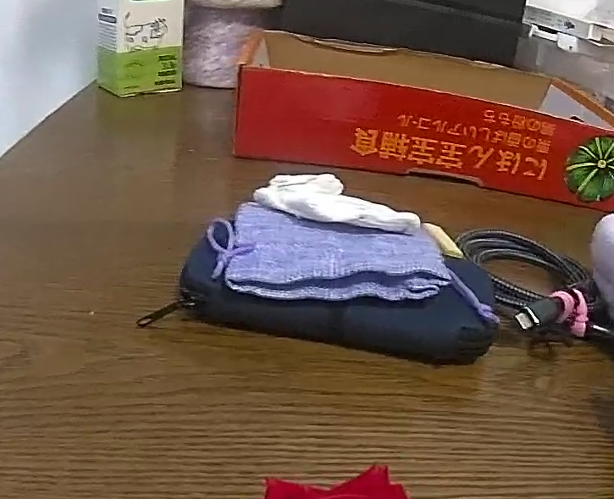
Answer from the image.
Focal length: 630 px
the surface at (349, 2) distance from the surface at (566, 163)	30.6 centimetres
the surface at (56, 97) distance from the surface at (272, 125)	47.2 centimetres
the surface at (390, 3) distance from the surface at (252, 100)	27.9 centimetres
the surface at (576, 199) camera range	48.7 centimetres
